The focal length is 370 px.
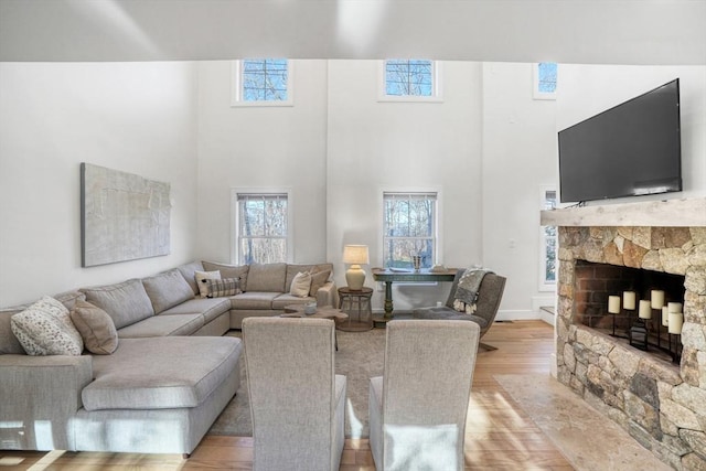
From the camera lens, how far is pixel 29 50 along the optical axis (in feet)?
5.97

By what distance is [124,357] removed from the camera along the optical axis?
8.38 ft

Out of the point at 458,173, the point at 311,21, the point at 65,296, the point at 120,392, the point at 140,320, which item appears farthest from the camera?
the point at 458,173

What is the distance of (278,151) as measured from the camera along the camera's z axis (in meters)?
5.89

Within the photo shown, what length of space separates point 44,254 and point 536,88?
625 centimetres

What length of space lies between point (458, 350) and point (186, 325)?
2741 millimetres

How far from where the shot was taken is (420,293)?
18.8 feet

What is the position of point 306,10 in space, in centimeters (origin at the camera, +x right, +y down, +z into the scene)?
(-20, -94, 154)

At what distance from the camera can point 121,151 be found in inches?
158

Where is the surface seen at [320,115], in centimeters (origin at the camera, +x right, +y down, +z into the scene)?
(-51, -190, 587)

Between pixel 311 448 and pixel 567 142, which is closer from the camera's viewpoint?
pixel 311 448

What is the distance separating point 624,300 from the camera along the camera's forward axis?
9.42 ft

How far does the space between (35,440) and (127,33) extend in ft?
7.65

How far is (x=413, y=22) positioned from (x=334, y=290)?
3975 millimetres

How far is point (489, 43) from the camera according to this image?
180 cm

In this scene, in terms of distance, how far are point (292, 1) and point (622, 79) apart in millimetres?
2704

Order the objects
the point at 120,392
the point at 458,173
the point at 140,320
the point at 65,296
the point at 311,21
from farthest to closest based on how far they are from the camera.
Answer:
the point at 458,173
the point at 140,320
the point at 65,296
the point at 120,392
the point at 311,21

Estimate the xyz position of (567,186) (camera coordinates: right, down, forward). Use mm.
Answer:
(1880, -425, 3252)

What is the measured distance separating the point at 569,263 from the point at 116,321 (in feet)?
13.1

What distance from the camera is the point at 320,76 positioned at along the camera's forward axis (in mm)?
5832

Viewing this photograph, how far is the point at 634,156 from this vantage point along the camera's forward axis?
2.48m

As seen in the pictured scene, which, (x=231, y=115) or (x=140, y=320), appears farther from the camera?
(x=231, y=115)

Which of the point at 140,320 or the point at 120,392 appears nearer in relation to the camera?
the point at 120,392
